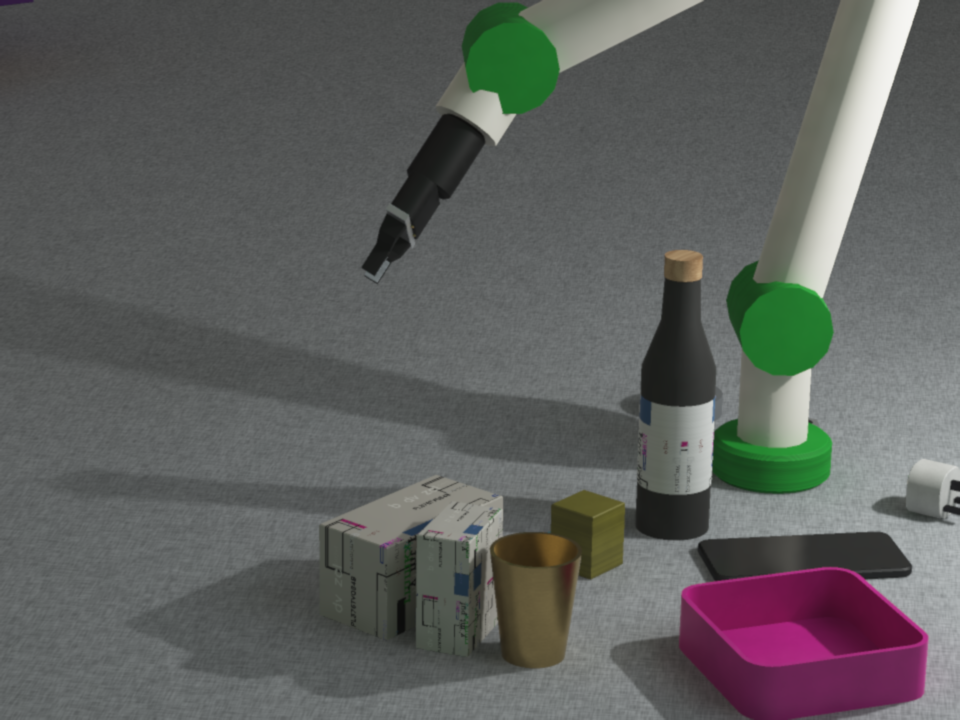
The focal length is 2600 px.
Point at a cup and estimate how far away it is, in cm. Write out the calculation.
Pixel: (534, 595)
Opposite edges: (536, 532), (536, 667)
Size in pixels = 667 - 532 = 135 px
Actual size ~ 9.9 cm
Depth = focal length * actual size / size in pixels = 2600 * 9.9 / 135 = 190.7 cm
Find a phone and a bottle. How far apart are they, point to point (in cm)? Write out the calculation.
Phone: at (805, 555), depth ~ 204.9 cm
Bottle: at (677, 411), depth ~ 205.8 cm
Offset in the image plane ~ 15.1 cm
Depth offset = 205.8 - 204.9 = 0.9 cm
Distance = sqrt(offset in the image plane**2 + depth offset**2) = sqrt(15.1**2 + 0.9**2) = 15.1 cm
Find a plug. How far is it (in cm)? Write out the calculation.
Pixel: (933, 489)
Opposite edges: (933, 461), (933, 516)
Size in pixels = 516 - 461 = 55 px
Actual size ~ 4.5 cm
Depth = focal length * actual size / size in pixels = 2600 * 4.5 / 55 = 212.7 cm
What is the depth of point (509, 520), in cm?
212.8
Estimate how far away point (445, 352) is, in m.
2.523
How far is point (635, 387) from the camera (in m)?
2.437
